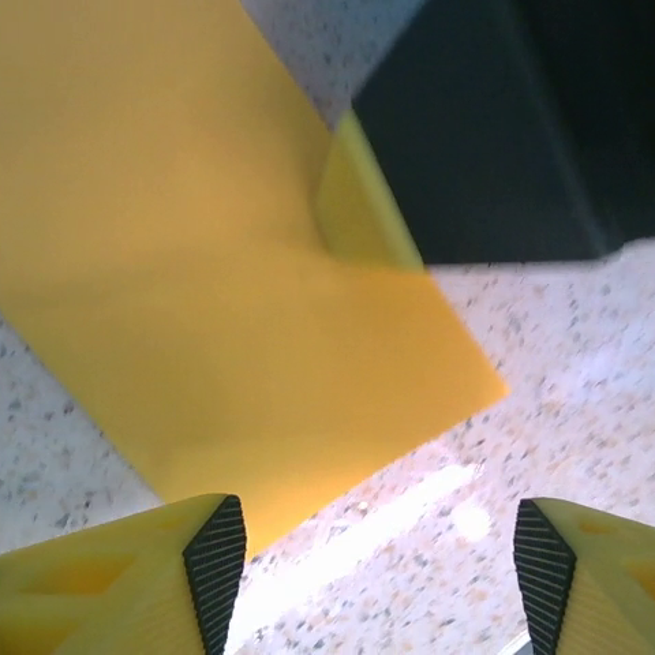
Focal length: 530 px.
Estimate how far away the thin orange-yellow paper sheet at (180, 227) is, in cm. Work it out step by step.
True size ≈ 11.0 cm
Edges: (24, 336), (325, 128)
Size in the image = √((325 - 24)² + (336 - 128)²) = 366 px
Distance = focal length × true size / size in the image = 530 × 11.0 / 366 = 15.9 cm
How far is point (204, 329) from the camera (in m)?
0.159
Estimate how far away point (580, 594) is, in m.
0.069
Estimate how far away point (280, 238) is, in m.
0.169
